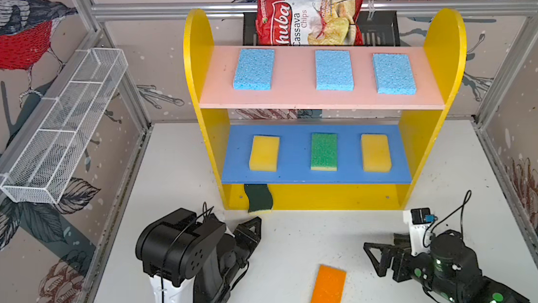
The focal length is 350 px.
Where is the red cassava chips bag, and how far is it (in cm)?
(282, 20), 88.6 cm
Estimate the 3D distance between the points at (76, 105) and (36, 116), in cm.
11.0
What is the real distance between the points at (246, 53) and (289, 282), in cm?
55.9
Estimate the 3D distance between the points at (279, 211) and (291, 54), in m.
0.43
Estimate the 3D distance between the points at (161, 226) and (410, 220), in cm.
46.9
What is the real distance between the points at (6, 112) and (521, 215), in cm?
132.1
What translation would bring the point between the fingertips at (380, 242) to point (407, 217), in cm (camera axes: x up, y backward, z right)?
7.2, 8.0, 3.6
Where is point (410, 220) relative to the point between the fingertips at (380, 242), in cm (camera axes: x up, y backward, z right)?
6.7, 8.4, 4.1
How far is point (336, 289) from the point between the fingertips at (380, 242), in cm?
16.5
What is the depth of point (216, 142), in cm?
81.7
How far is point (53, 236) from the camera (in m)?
0.82
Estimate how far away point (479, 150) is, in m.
1.16
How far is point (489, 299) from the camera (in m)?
0.58
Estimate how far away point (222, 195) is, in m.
0.96
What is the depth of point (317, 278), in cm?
87.0
